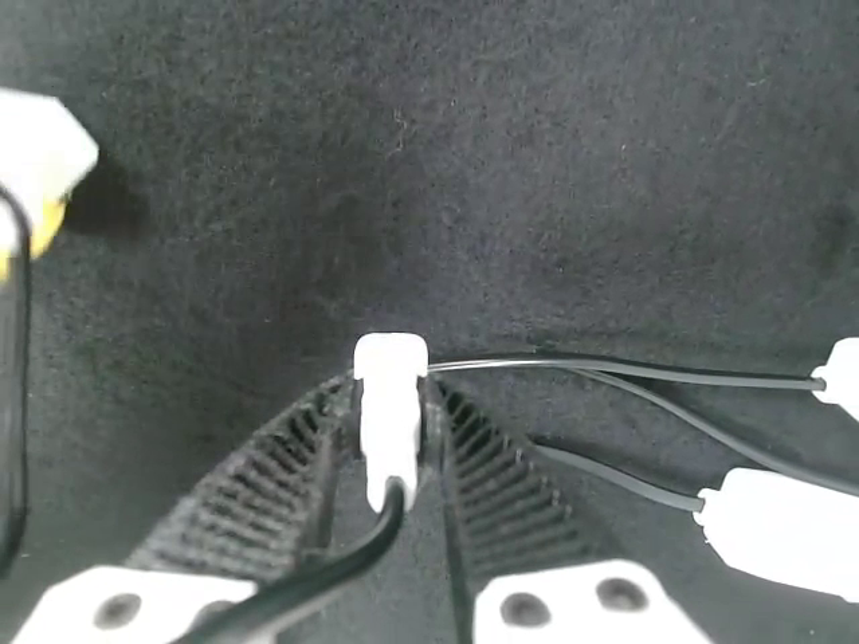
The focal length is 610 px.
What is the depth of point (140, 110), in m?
0.183
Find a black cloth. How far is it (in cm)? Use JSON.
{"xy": [615, 177], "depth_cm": 18.1}
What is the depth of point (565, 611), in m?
0.074
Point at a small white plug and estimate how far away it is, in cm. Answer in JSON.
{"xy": [392, 361], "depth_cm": 13.0}
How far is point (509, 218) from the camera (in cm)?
18.5
